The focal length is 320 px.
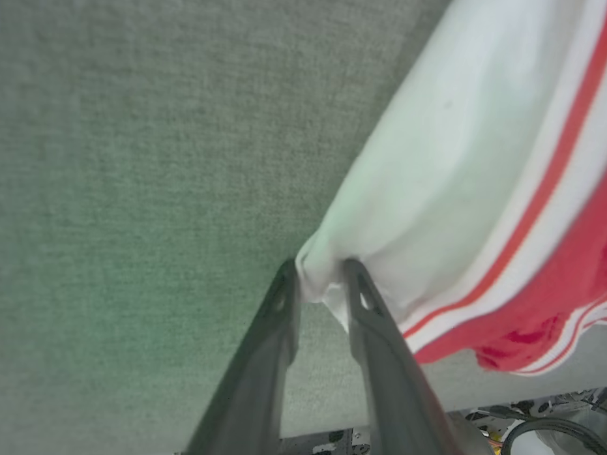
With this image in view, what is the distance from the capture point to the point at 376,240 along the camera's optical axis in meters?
0.09

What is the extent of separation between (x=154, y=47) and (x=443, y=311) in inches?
4.25

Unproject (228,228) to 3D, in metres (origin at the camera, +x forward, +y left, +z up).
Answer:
(0.090, 0.021, 0.000)

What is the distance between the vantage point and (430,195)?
8.5cm

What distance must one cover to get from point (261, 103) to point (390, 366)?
6.4cm

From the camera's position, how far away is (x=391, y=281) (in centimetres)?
9.9

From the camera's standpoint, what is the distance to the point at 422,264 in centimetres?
9.6

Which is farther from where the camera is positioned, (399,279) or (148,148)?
(399,279)

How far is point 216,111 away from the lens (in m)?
0.07

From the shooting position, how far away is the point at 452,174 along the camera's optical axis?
8.3 cm

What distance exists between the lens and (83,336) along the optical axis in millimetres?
96

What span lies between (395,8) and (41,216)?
0.10m

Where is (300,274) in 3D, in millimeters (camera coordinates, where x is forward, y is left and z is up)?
(96, 1, -14)

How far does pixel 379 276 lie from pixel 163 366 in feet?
0.25

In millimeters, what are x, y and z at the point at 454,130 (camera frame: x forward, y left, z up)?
(77, -38, 25)

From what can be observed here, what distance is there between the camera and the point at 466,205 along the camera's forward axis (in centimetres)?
8.7

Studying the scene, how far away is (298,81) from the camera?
0.246 feet

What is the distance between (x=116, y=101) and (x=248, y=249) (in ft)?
0.16

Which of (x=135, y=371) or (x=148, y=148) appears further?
(x=135, y=371)

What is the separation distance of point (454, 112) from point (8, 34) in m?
0.10

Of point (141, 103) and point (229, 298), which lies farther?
point (229, 298)
